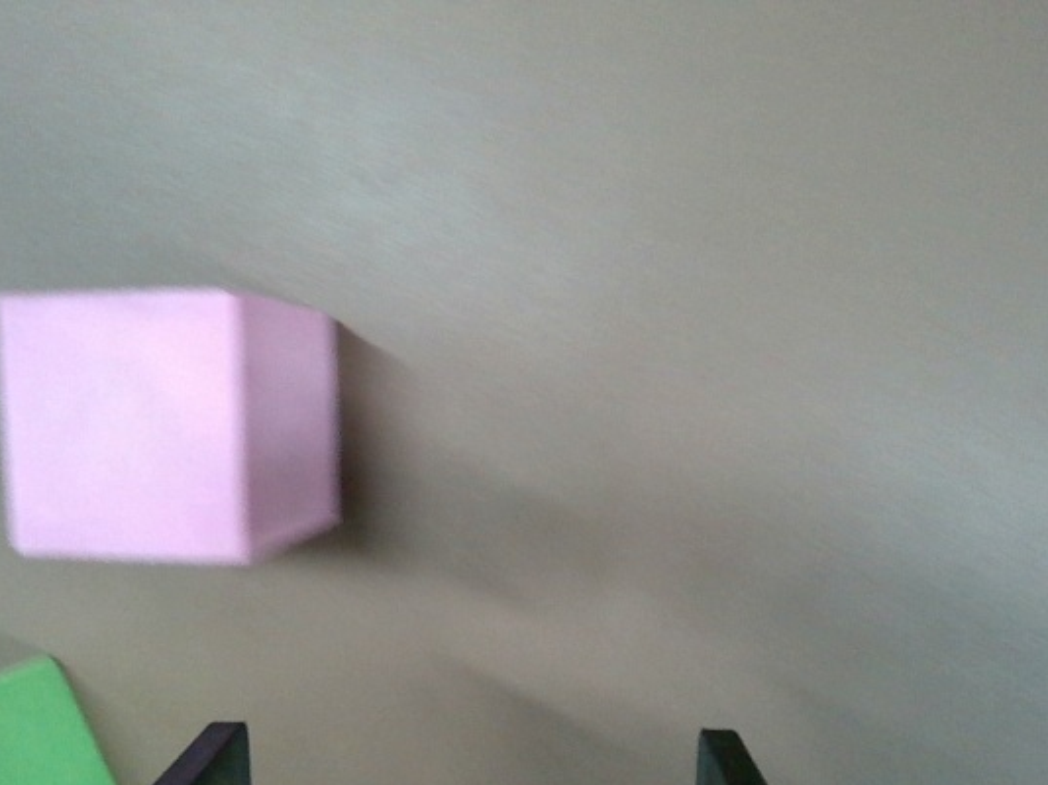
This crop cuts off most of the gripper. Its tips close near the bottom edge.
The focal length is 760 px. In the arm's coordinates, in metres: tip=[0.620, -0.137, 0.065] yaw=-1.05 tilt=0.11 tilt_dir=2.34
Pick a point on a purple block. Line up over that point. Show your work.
Purple block: at (163, 422)
Going straight down, the gripper lands at: (514, 653)
Offset right in the image ≈ -0.071 m
Offset up in the image ≈ 0.075 m
Image right, in the arm's axes = (cos(yaw), sin(yaw)) = (cos(-1.05), sin(-1.05)) = (0.498, -0.867)
Image up, in the arm's axes = (-sin(yaw), cos(yaw)) = (0.867, 0.498)
Move = offset right × image right + offset up × image up = -0.071 × (0.498, -0.867) + 0.075 × (0.867, 0.498) = (0.030, 0.099) m
Goal = tip + move = (0.620, -0.137) + (0.030, 0.099) = (0.650, -0.038) m
Distance to move = √(0.030² + 0.099²) = 0.103 m
Lined up to begin with (within 0.02 m)? 0.103 ≥ 0.02, so no
